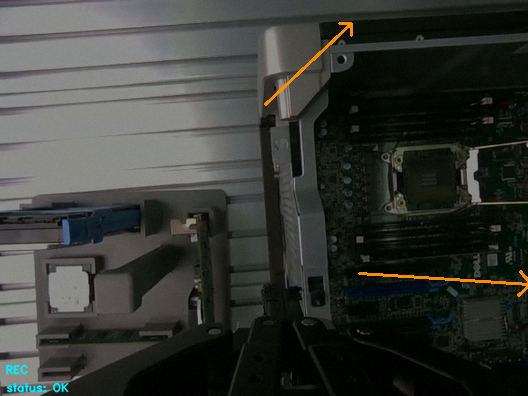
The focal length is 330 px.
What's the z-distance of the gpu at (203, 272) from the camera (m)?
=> 0.294m
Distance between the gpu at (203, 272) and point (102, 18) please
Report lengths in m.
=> 0.306m
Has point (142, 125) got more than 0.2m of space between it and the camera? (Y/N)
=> Y
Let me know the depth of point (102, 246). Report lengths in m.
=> 0.366m
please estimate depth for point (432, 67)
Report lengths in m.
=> 0.277m
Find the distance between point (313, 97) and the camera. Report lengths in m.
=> 0.208m
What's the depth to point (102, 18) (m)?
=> 0.361m
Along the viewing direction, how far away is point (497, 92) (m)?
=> 0.352m
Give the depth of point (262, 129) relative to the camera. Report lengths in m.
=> 0.355m
